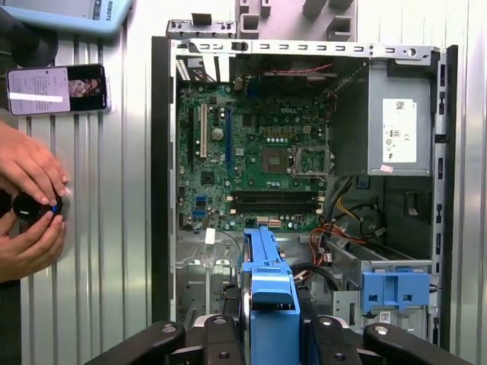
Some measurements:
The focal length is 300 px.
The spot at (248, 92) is 1 in above the table.
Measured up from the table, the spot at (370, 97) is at 6 in.
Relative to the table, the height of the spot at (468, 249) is 0 in.
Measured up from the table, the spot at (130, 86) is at 0 in.
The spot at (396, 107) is 6 in above the table.
